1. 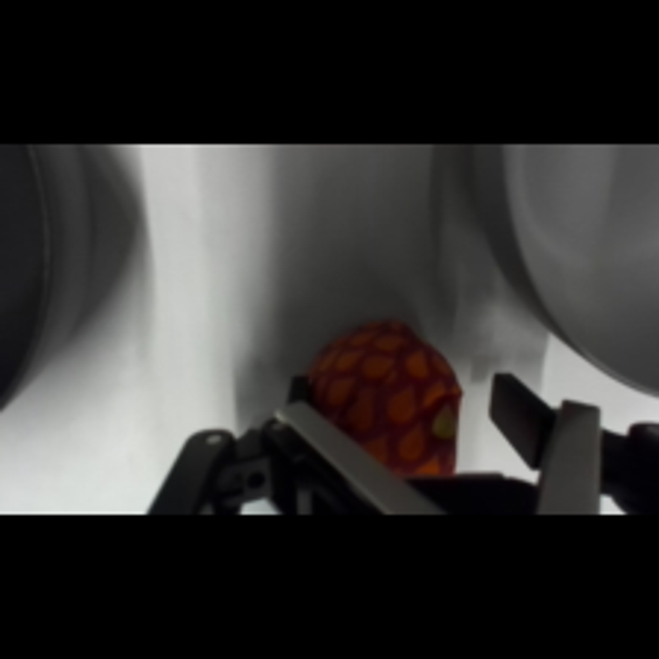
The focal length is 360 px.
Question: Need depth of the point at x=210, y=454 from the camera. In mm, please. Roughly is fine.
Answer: 95 millimetres

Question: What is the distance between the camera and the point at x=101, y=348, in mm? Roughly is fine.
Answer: 165 millimetres

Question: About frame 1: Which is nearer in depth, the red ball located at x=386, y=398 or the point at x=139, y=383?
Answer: The red ball located at x=386, y=398

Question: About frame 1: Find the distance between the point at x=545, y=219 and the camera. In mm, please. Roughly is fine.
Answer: 161 millimetres

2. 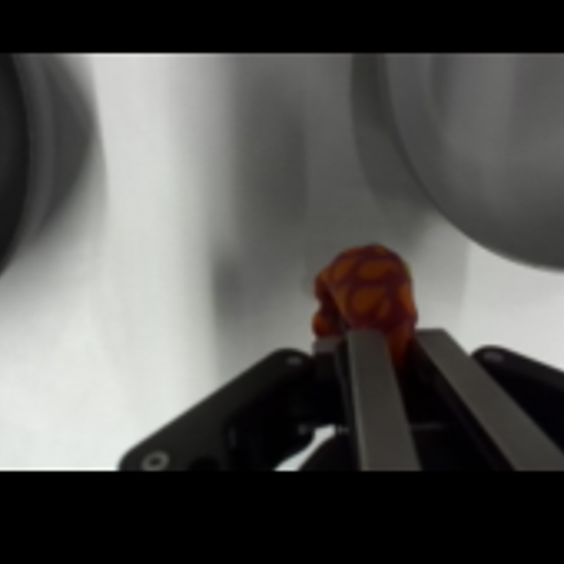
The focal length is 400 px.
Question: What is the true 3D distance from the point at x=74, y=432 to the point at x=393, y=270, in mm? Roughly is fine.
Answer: 219 millimetres

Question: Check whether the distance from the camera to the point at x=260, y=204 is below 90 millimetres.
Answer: No

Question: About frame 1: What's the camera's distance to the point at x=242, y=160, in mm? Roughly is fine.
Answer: 149 millimetres

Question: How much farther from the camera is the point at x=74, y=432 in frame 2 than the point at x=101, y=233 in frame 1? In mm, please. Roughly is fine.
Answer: 92 millimetres

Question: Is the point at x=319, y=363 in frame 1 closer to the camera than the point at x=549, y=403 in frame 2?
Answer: No

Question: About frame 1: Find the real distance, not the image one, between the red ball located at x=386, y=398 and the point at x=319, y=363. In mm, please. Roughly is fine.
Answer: 31 millimetres

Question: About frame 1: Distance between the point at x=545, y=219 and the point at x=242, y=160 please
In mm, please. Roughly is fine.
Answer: 136 millimetres

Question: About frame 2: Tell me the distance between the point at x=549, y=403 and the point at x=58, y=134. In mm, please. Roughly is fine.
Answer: 223 millimetres

